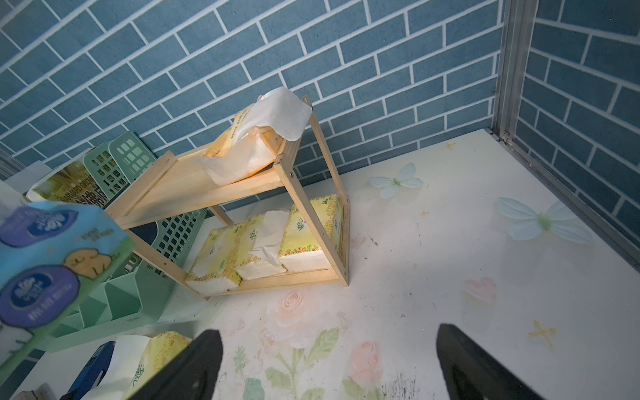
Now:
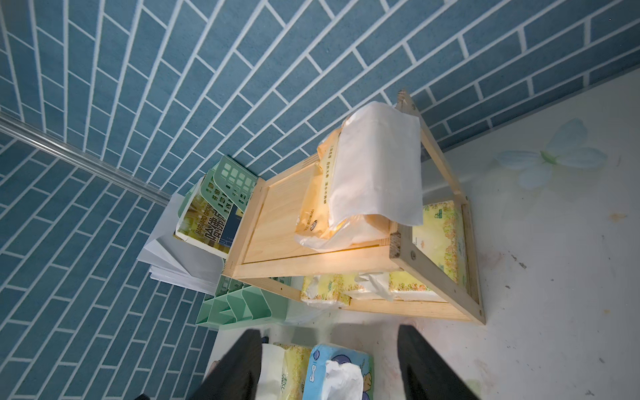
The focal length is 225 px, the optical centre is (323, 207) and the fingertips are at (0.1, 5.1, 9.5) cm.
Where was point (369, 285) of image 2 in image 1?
[261, 253]
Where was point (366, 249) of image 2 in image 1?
[257, 174]
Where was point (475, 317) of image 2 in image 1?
[342, 275]
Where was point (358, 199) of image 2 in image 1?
[257, 122]
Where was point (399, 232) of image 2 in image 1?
[284, 153]
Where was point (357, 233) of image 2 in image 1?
[253, 154]
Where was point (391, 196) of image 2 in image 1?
[281, 124]
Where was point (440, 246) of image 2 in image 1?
[322, 220]
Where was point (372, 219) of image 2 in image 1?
[265, 138]
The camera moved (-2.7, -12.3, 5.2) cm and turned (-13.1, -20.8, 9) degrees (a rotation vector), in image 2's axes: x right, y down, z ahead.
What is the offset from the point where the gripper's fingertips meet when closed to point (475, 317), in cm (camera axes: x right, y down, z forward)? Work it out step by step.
In image 1: (342, 275)
Lens distortion: small
Without the rotation = (342, 275) rotated by (13.1, 20.8, -9) degrees = (436, 215)
Parallax in y = 215 − 317 = -102 px
Pixels from centre = 215 − 207 = 8 px
Depth = (focal length × move down − pixels from centre × move ahead) ÷ parallax = (225 × (-12.3) − 8 × 5.2) ÷ (-102) = (-2767.5 − 41.6) ÷ (-102) = -2809.1 ÷ (-102) = 27.5 cm
Right of the camera ≈ 18.6 cm
Down from the camera ≈ 12.5 cm
Offset = (right, down, depth) − fingertips = (18.6, 12.5, 27.5) − (0.1, 5.1, 9.5) = (18.5, 7.4, 18.0) cm
Would the fingertips close on that exact spot? no
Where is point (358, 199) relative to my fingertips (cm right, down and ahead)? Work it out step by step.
In image 1: (257, 122)
Lens distortion: small
Without the rotation = (257, 122) rotated by (13.1, 20.8, -9) degrees = (320, 69)
Parallax in y = 69 − 199 = -130 px
Pixels from centre = 69 − 207 = -138 px
Depth = (focal length × move down − pixels from centre × move ahead) ÷ parallax = (225 × (-12.3) − (-138) × 5.2) ÷ (-130) = (-2767.5 − (-717.6)) ÷ (-130) = -2049.9 ÷ (-130) = 15.8 cm
Right of the camera = (x − centre x) × depth ÷ focal length = (358 − 323) × 15.8 ÷ 225 = 2.5 cm
Down from the camera = (y − centre y) × depth ÷ focal length = (199 − 207) × 15.8 ÷ 225 = -0.6 cm
Offset = (right, down, depth) − fingertips = (2.5, -0.6, 15.8) − (0.1, 5.1, 9.5) = (2.4, -5.7, 6.3) cm
Would the fingertips close on that exact spot? no
